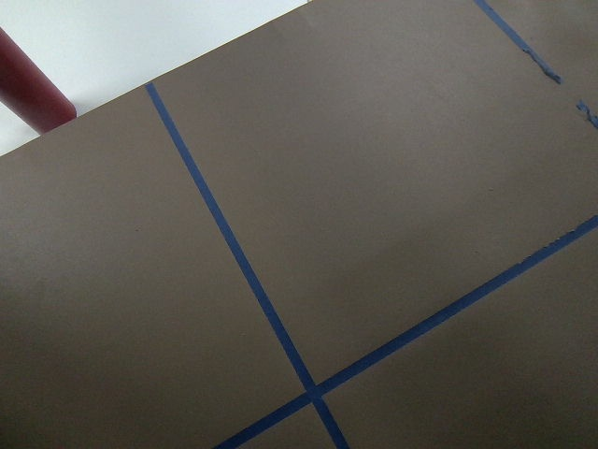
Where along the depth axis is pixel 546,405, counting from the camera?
roughly 37.9 centimeters
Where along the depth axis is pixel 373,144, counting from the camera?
roughly 47.6 centimeters
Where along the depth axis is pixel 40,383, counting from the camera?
roughly 41.5 centimeters
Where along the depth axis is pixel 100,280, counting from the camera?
roughly 44.6 centimeters
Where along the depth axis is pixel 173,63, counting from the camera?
roughly 65.9 centimeters
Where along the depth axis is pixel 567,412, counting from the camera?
roughly 37.6 centimeters
